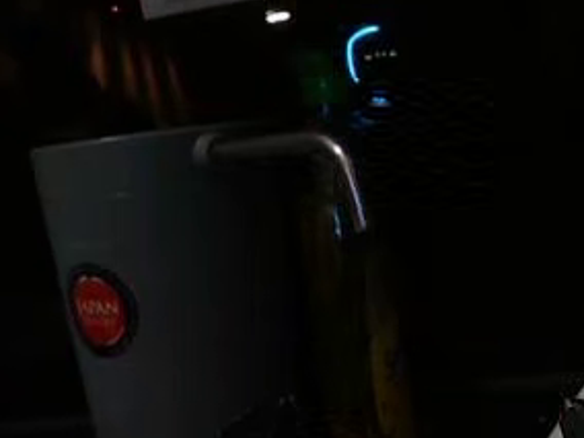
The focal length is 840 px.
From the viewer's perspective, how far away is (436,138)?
0.535 m

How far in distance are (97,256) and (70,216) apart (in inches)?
0.95

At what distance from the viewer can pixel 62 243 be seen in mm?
431

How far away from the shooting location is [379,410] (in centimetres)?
47.6

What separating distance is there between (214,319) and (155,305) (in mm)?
30

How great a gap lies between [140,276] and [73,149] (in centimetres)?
6.9

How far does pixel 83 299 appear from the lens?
1.394 feet

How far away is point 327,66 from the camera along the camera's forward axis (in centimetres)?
48.7

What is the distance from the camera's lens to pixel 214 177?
41.0cm

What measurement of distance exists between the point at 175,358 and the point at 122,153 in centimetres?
10.3

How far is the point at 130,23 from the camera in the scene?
56.1cm

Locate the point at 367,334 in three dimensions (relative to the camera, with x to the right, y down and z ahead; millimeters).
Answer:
(43, 66, 472)

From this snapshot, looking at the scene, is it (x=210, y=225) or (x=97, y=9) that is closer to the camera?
(x=210, y=225)

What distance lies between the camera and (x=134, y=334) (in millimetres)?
415

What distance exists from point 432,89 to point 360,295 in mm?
148

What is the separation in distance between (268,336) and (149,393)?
67 millimetres

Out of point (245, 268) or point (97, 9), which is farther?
point (97, 9)

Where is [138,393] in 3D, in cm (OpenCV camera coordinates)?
(-7.7, 8.9, 42.2)

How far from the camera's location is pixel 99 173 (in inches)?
16.14

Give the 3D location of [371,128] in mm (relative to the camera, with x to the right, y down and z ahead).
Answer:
(51, -57, 540)
